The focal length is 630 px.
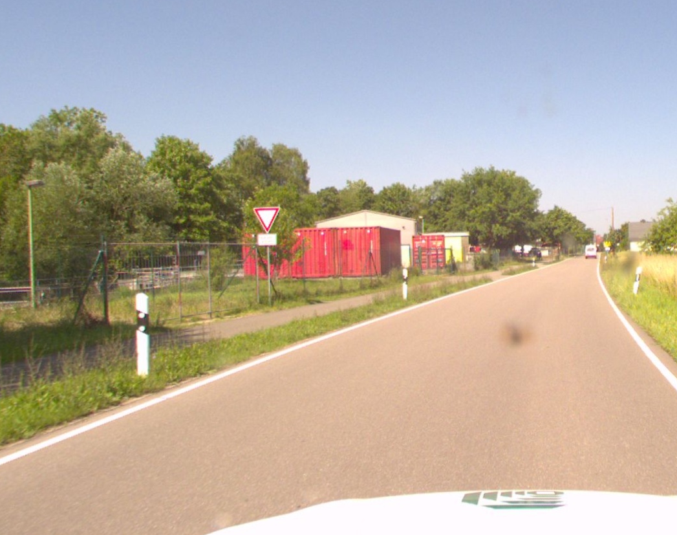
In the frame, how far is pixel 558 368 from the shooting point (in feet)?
25.2

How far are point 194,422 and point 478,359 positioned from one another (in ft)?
13.2

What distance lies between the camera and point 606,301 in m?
17.6

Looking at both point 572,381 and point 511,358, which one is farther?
point 511,358

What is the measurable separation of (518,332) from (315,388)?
522 centimetres

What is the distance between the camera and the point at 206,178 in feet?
244

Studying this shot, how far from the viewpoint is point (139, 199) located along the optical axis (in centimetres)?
6508

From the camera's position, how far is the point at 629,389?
20.4 feet

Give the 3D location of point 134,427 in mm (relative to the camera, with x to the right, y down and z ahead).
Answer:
(-1713, 1425, 6414)

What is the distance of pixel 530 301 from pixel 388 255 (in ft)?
56.0

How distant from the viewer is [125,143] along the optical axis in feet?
240

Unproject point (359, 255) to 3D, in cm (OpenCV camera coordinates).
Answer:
(145, -58, 3381)

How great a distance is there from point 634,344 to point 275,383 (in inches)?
217

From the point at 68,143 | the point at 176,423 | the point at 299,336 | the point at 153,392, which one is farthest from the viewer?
the point at 68,143

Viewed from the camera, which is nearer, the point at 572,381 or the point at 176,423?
the point at 176,423

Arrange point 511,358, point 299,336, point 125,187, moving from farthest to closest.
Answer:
point 125,187 → point 299,336 → point 511,358

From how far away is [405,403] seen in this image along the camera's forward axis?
6.53 meters

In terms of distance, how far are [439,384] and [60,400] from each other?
378cm

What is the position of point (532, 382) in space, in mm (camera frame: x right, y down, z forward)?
(2260, 1322, 6982)

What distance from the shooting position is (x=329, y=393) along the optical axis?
23.8ft

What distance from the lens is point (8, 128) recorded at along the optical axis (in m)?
63.8

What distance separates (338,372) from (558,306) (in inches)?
401

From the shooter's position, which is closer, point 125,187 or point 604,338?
point 604,338
